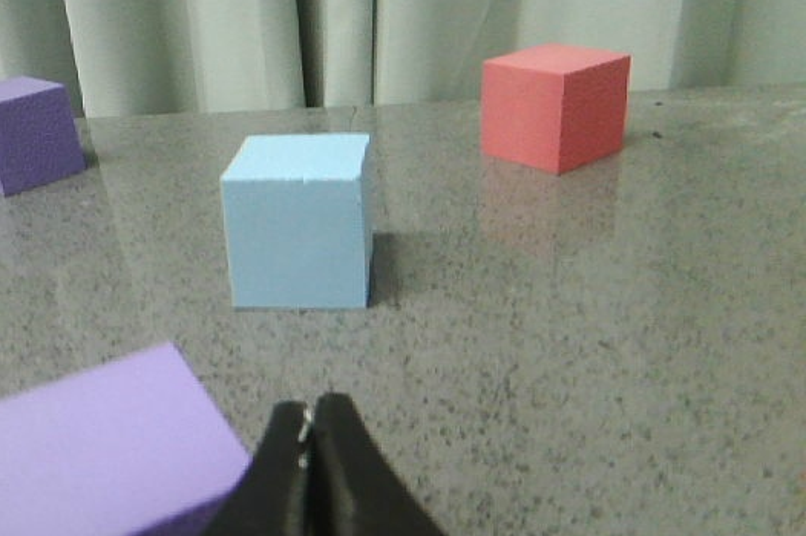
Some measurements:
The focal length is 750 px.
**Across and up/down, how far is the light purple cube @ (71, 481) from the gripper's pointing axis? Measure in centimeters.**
left by 5.4 cm / down by 3.1 cm

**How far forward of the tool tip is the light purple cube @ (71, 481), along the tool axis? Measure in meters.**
0.034 m

